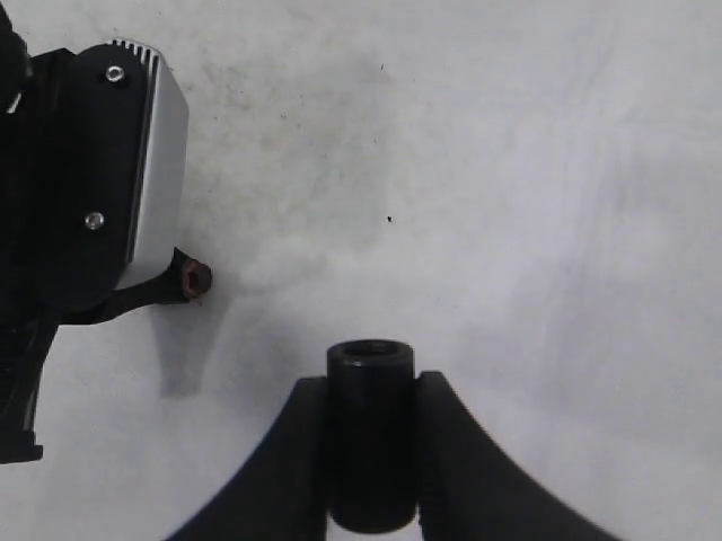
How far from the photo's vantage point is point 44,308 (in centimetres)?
15.8

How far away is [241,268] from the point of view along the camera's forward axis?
0.943 feet

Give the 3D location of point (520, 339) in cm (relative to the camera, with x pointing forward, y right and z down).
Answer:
(26.4, 7.4, 4.4)

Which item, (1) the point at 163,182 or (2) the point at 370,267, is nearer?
(1) the point at 163,182

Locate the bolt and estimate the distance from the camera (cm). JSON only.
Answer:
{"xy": [196, 280], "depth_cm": 27.6}

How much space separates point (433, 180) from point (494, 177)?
31 millimetres

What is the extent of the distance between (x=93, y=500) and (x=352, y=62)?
0.259m

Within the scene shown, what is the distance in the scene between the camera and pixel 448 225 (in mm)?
281

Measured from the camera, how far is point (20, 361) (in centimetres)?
16.1

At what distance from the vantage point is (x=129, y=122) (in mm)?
153

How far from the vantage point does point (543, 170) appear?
28.1 centimetres

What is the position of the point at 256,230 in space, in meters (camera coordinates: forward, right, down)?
(0.291, -0.058, -0.008)

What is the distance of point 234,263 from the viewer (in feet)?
0.947

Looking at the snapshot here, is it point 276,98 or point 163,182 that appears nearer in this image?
point 163,182

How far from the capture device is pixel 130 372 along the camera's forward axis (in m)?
0.281

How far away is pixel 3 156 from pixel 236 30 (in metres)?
0.201

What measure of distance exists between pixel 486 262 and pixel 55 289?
19.0 centimetres

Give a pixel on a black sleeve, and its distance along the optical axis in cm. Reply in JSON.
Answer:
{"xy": [370, 434], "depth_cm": 10.2}

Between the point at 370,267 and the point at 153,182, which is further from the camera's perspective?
the point at 370,267
